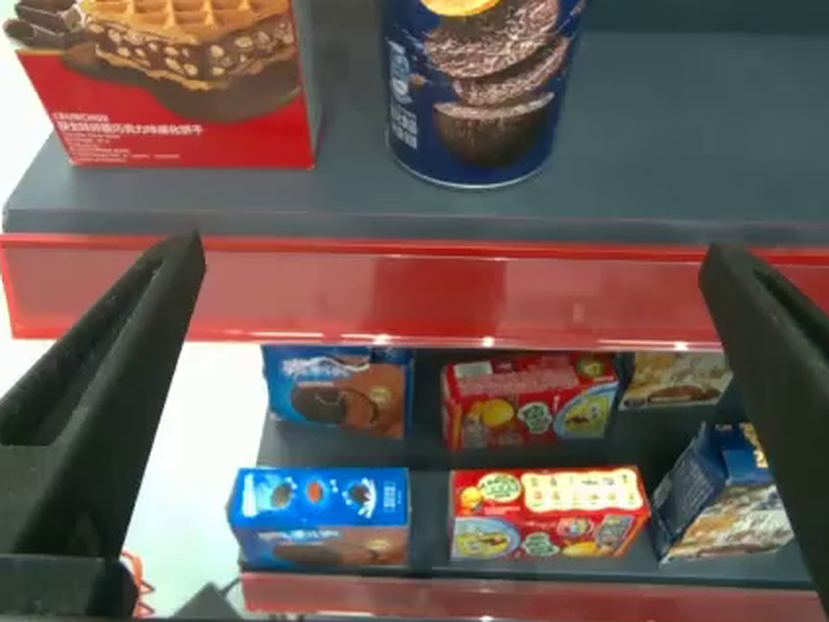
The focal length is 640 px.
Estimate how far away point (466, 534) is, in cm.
50.2
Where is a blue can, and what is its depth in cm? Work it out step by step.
Position in the image: (483, 53)
Endpoints: (386, 62), (571, 62)
Apparent span = 571 - 386 = 185 px
Physical span ≈ 6.2 cm
Distance from the camera = focal length * physical span / apparent span = 640 * 6.2 / 185 = 21.4 cm
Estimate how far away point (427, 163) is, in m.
0.234
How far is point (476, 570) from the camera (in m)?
0.526
